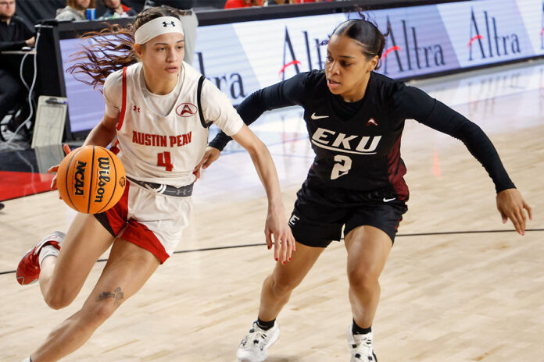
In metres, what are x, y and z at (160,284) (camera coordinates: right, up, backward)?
(-0.70, -0.65, -9.03)

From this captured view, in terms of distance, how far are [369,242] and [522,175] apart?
305 inches

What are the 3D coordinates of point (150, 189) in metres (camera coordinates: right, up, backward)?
(-0.54, -0.04, -6.47)

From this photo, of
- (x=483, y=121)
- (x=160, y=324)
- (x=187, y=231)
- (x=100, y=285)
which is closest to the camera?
(x=100, y=285)

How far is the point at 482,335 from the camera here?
23.8 ft

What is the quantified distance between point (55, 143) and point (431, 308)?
10.1 metres

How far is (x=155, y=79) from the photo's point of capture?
631 cm

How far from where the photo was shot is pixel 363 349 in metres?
6.52

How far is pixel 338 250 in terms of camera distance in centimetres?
1021

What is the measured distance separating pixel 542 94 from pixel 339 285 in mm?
15623

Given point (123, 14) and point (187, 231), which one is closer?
point (187, 231)

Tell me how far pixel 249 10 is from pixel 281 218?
15.5 m

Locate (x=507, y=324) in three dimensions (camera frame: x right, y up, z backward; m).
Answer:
(1.22, -0.74, -7.46)

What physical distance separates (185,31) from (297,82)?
1015cm

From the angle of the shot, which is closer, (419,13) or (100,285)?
(100,285)

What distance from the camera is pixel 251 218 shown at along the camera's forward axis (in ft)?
38.8

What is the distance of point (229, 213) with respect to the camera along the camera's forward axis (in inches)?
478

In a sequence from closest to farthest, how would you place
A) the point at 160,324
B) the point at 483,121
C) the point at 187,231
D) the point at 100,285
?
the point at 100,285 → the point at 160,324 → the point at 187,231 → the point at 483,121

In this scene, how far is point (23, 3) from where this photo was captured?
25126 mm

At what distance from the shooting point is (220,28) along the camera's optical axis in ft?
67.4

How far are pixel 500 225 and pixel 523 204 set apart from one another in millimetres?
5045

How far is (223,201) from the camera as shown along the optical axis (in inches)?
507

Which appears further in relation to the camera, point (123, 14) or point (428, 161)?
point (123, 14)
